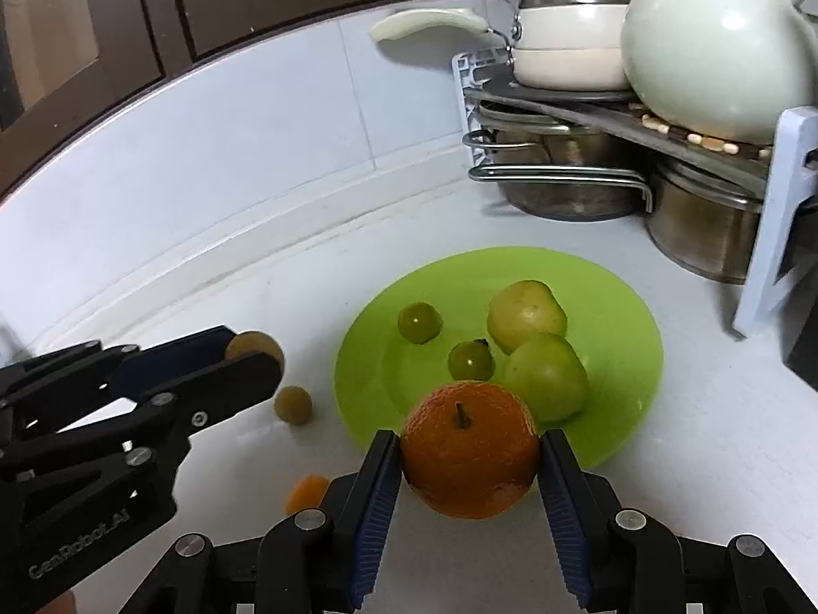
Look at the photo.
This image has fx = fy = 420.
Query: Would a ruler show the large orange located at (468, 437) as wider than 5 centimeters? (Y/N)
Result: N
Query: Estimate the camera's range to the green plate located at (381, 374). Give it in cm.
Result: 28.2 centimeters
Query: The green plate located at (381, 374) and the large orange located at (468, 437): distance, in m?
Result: 0.188 meters
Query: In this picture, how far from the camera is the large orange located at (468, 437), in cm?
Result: 10.4 centimeters
